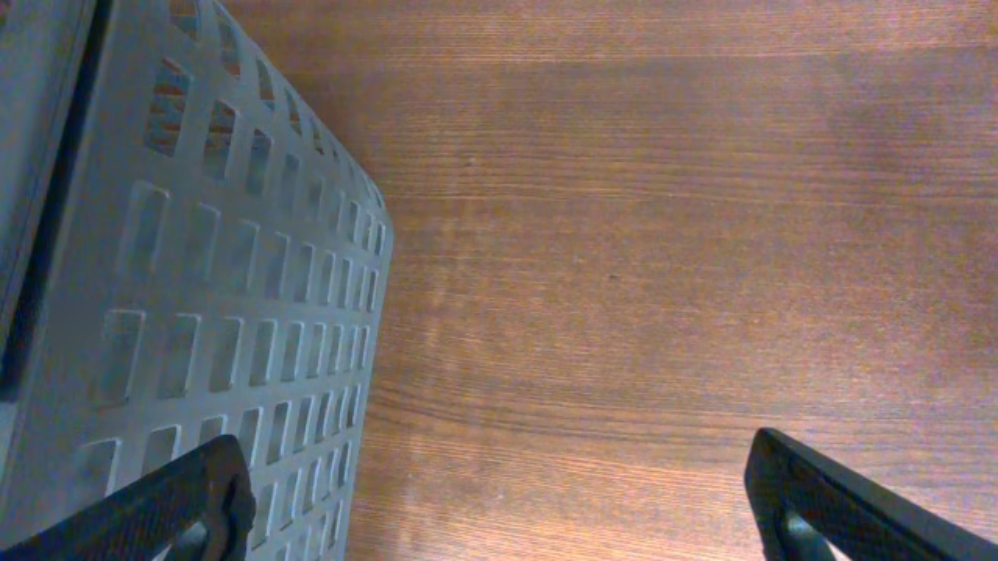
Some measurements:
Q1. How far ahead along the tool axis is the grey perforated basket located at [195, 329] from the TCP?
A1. Approximately 7.3 cm

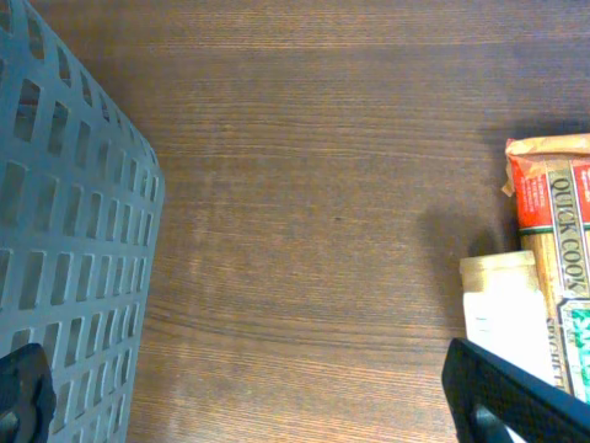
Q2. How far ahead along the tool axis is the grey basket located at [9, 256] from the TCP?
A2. Approximately 7.5 cm

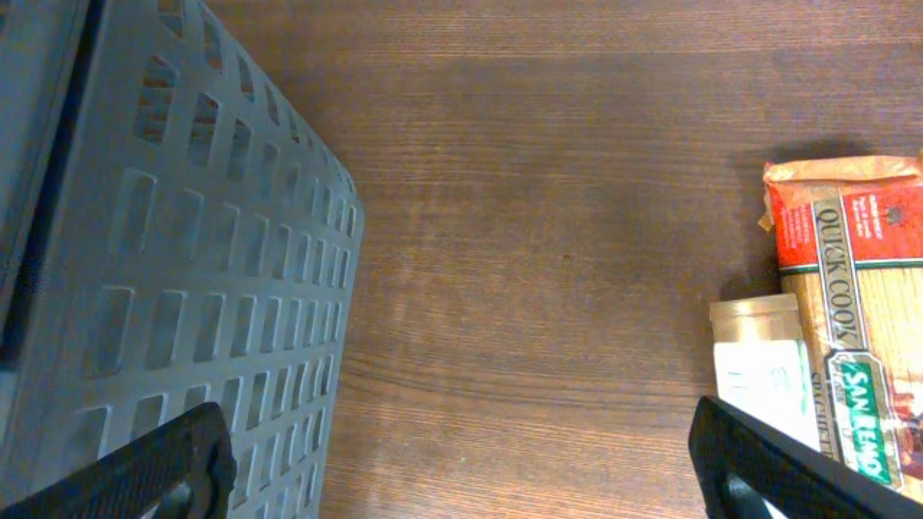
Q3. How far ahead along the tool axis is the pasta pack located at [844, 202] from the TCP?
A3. Approximately 20.6 cm

